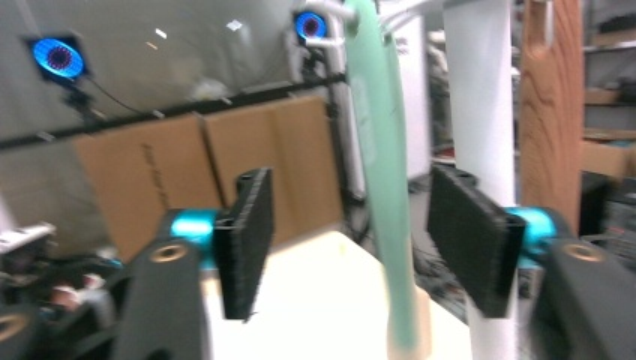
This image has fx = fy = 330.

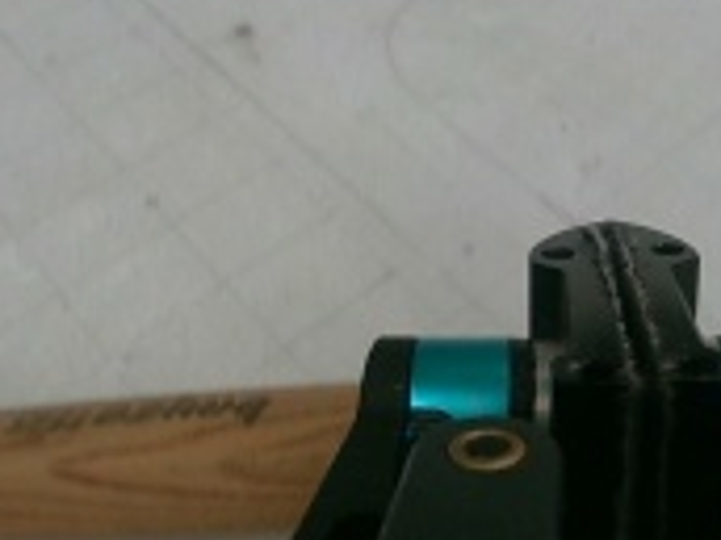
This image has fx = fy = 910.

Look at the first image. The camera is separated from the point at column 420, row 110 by 2.46 m.
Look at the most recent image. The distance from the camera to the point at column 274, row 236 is 0.18 m.
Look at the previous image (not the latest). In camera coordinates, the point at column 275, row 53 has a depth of 2.75 m.
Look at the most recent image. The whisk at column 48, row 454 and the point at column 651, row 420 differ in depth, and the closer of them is the point at column 651, row 420.
